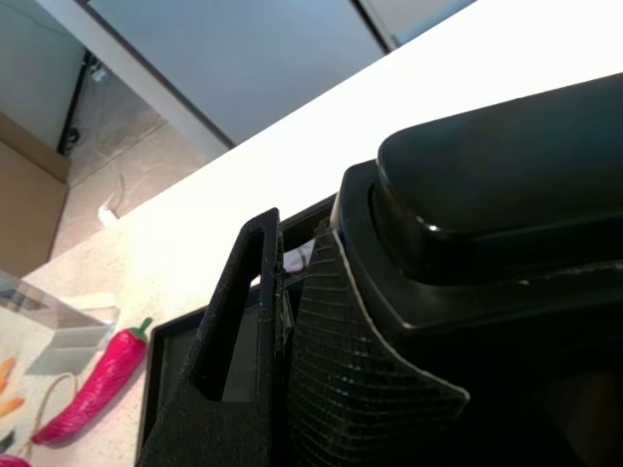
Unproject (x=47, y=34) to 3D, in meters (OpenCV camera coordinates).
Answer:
(-1.739, -1.308, 3.601)

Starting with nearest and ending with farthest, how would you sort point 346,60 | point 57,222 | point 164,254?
point 164,254 → point 346,60 → point 57,222

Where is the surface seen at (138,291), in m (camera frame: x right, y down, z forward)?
(-0.180, 0.061, 0.565)

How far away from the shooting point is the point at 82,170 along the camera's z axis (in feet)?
9.836

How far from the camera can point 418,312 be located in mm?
58

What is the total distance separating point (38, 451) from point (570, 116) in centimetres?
58.1

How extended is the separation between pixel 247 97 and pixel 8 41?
2.216 m

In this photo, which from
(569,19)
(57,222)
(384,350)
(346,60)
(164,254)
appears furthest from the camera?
(57,222)

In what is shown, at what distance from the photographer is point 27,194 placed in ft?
8.976

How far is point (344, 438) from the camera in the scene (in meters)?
0.069

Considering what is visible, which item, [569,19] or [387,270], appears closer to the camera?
[387,270]

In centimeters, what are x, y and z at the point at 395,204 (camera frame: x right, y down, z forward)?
(1.0, -0.3, 6.5)

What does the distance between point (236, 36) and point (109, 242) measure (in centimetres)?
124.3

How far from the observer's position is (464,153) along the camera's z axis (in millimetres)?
70

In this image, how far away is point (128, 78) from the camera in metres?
1.784

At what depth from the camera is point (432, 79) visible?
49.0cm

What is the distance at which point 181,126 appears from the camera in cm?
196.0

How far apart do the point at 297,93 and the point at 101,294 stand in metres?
1.444

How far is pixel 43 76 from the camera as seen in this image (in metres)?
3.395

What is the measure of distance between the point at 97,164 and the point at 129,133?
246mm

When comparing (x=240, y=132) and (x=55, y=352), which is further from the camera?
(x=240, y=132)

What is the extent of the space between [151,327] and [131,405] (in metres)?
0.075

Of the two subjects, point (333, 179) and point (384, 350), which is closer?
point (384, 350)
